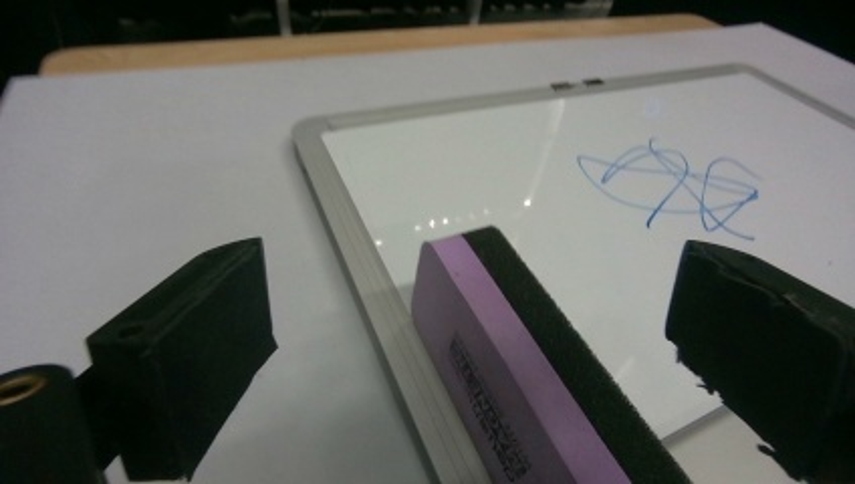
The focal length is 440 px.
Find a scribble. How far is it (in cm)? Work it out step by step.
Pixel: (648, 180)
Edge pixels: (585, 173), (757, 197)
Span in pixels = sqrt((757 - 585)^2 + (197 - 173)^2) = 174 px
Physical span ≈ 11.3 cm
Distance from the camera = focal length * physical span / span in pixels = 440 * 11.3 / 174 = 28.6 cm
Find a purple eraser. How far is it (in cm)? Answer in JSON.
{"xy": [539, 442], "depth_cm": 11.7}
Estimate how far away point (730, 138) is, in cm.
32.9
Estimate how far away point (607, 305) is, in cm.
20.5
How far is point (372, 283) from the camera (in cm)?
19.7
